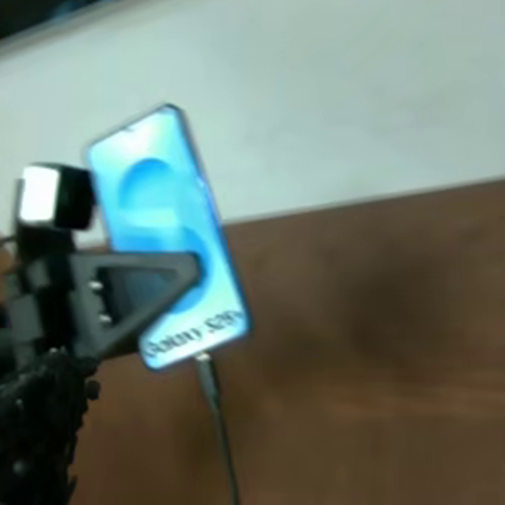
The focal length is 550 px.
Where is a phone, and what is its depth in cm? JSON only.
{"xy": [157, 204], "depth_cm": 34.4}
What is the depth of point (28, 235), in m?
0.348
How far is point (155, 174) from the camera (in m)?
0.349
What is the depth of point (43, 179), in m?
0.354
